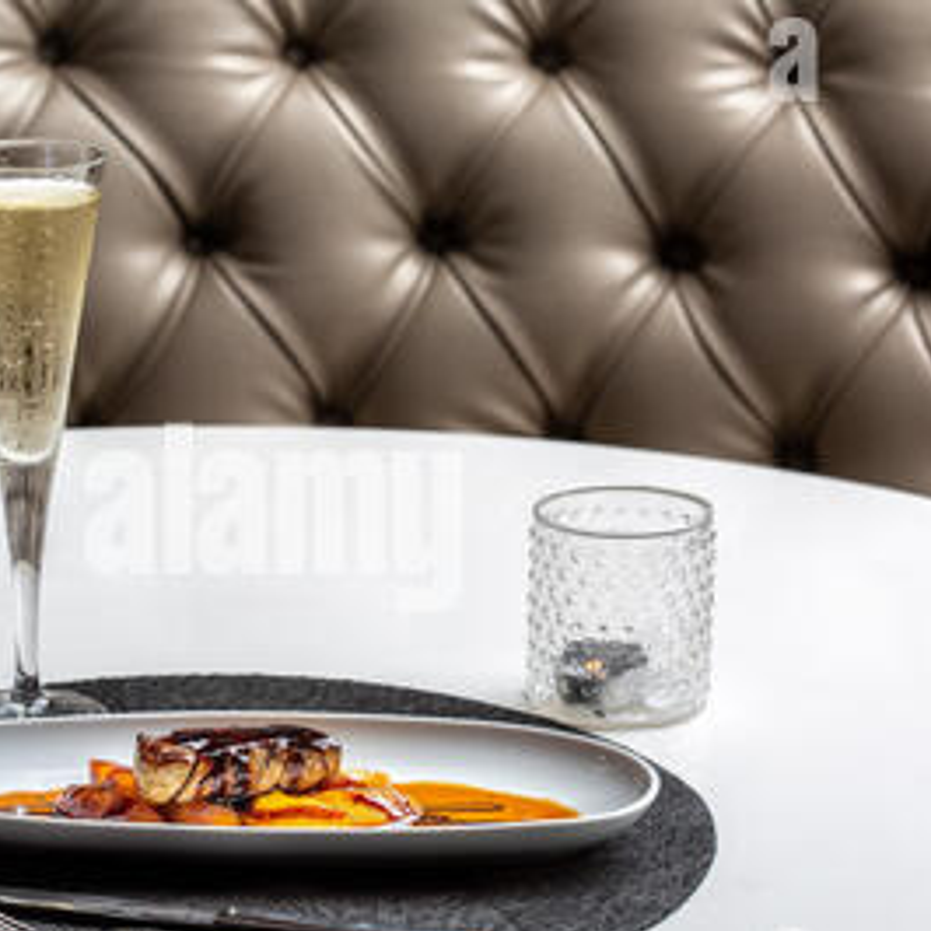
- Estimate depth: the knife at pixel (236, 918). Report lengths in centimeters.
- 127.3 cm
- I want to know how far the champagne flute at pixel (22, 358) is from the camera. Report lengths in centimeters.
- 147.6 cm
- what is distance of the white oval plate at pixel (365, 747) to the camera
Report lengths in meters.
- 1.432 m
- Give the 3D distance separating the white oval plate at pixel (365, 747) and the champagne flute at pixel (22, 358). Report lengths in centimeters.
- 22.0 cm
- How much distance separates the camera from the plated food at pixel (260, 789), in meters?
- 1.349 m
